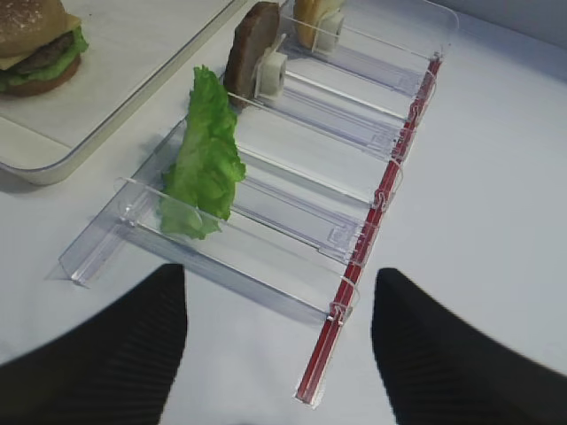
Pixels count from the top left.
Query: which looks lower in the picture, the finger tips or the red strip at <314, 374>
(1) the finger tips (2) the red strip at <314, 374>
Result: 2
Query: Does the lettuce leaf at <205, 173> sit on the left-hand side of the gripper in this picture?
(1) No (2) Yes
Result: 2
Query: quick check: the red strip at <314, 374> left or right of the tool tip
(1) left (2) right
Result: 2
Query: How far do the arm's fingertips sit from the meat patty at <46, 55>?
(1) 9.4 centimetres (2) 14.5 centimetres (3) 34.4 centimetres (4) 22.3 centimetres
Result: 3
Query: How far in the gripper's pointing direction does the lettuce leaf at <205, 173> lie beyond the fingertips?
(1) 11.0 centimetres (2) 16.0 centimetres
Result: 2
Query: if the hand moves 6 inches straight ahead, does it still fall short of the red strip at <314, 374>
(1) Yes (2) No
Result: 2
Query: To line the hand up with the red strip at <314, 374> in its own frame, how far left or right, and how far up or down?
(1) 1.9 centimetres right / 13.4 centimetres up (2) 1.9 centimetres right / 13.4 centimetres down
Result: 2
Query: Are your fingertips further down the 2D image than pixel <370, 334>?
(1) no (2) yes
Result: 1
